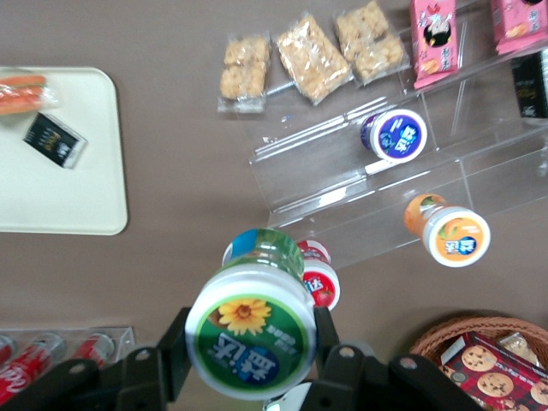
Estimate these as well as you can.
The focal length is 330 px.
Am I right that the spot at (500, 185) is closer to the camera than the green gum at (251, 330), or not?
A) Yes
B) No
B)
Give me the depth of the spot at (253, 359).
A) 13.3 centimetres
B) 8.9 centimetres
A)
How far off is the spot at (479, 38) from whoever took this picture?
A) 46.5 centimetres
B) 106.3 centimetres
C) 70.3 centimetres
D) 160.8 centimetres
A)
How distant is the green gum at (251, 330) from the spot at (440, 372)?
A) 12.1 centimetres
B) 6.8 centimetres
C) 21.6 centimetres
B)
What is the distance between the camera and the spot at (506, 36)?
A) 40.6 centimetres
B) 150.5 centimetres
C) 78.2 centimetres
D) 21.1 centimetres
A)
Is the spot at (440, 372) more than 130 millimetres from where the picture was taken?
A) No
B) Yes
A)
